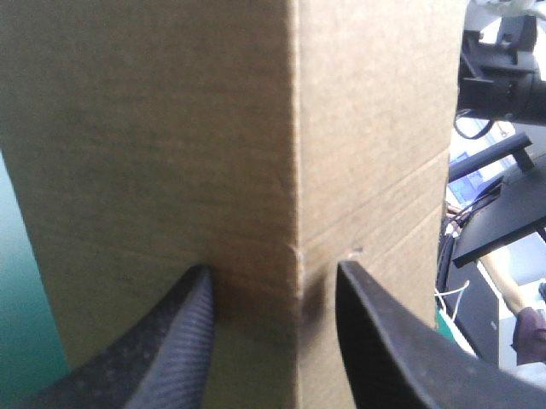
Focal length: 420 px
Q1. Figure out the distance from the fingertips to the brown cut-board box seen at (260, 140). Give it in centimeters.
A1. 4.7 centimeters

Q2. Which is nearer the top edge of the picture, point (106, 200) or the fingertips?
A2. point (106, 200)

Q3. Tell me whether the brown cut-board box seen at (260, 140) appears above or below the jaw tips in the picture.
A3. above

